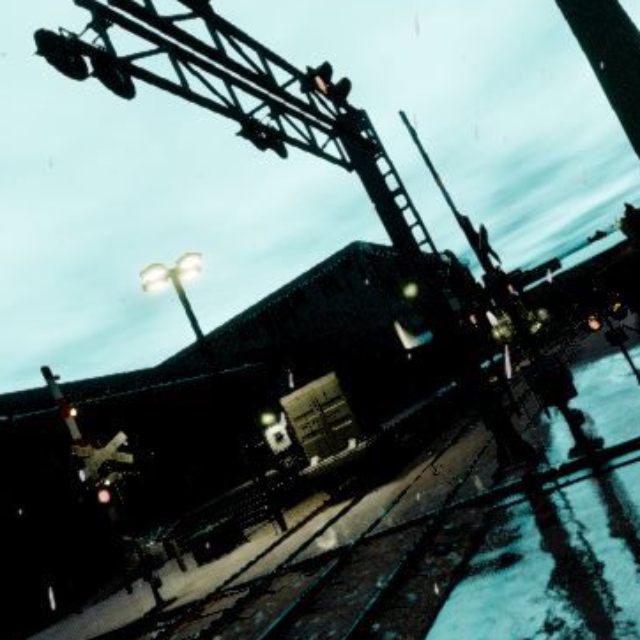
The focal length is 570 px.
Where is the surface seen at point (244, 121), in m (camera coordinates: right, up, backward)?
(-1.24, 3.38, -9.66)

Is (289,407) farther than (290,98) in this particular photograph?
Yes

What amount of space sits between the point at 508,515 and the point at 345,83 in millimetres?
8598

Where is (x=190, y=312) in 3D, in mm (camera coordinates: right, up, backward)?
(-4488, 305, -20145)

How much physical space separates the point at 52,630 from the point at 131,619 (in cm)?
901

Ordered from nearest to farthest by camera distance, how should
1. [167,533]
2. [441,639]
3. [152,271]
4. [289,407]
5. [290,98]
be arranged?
[441,639], [290,98], [152,271], [289,407], [167,533]

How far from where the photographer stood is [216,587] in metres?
14.4

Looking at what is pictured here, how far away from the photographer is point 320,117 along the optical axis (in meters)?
10.6

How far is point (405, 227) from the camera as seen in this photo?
12823mm

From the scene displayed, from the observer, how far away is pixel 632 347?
2627 centimetres

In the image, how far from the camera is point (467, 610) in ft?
23.1

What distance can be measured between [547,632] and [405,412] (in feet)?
56.4

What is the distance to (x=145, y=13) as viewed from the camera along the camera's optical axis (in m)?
6.73

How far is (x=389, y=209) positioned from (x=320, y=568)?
8.19 metres

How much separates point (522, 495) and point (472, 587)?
3304mm

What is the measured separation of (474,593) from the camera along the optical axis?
746cm

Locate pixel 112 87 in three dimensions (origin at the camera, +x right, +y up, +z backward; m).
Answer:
(-2.75, 3.12, -7.75)

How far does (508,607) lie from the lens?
660 cm

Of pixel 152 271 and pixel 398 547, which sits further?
pixel 152 271

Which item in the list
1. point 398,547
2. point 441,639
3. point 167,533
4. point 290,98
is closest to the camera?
point 441,639

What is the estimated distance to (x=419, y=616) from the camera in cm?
750

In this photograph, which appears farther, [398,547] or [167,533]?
[167,533]

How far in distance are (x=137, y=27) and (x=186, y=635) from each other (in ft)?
38.0
